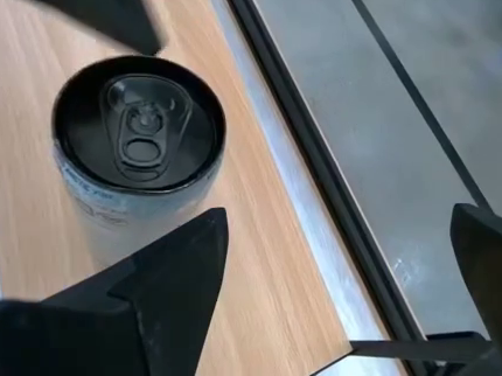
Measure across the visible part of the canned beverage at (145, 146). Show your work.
Actual size ≈ 5.4 cm
Endpoints: (63, 179), (223, 117)
Size in pixels = sqrt((223 - 63)^2 + (179 - 117)^2) = 172 px
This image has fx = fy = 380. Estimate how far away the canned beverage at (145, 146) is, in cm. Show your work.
Distance from the camera = focal length * actual size / size in pixels = 380 * 5.4 / 172 = 11.9 cm
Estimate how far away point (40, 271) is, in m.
0.227
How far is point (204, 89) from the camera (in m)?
0.139
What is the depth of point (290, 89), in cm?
40.5
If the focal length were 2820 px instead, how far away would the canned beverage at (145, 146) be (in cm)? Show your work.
Distance from the camera = focal length * actual size / size in pixels = 2820 * 5.4 / 172 = 88.5 cm
